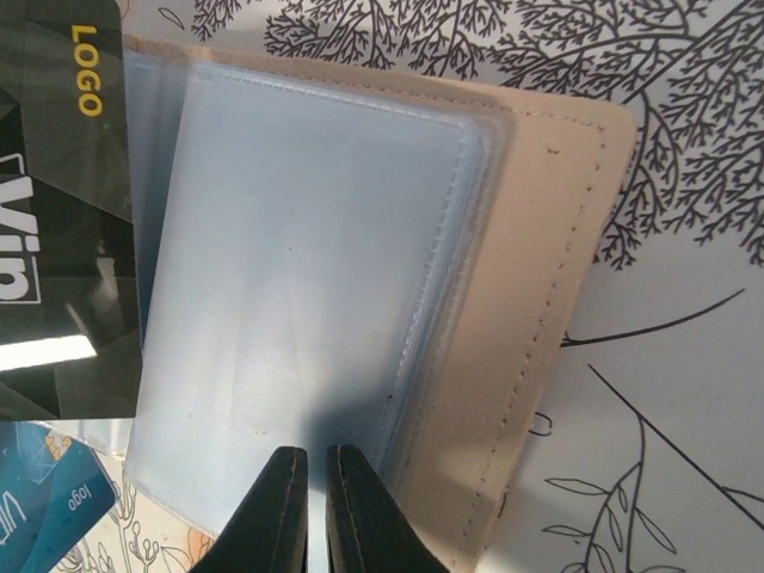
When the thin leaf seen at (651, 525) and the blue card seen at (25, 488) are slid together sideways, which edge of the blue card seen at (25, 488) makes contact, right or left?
Right.
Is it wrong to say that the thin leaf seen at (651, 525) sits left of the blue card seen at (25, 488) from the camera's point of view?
Yes.
